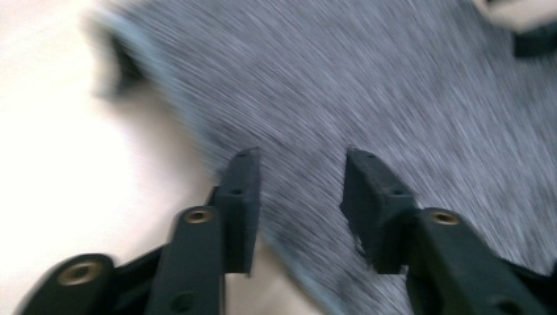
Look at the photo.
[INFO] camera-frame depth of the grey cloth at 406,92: 17.4cm
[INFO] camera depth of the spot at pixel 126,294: 6.0cm
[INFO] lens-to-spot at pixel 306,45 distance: 16.8cm
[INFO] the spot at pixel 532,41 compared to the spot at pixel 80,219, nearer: the spot at pixel 80,219
